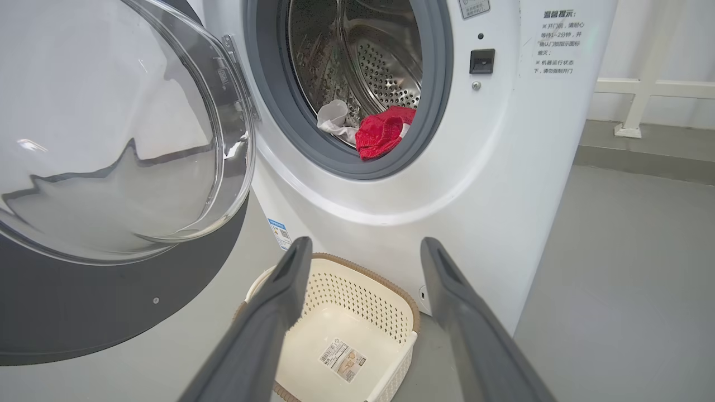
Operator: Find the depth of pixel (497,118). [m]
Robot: Somewhere near 0.275 m.
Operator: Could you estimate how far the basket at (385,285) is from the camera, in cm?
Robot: 47.7 cm.
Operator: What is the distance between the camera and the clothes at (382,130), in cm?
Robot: Roughly 46.0 cm from the viewpoint.
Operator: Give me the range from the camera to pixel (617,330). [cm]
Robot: Depth: 48.1 cm.
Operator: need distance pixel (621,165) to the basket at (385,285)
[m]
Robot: Approximately 0.929 m.
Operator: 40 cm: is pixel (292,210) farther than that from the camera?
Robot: yes
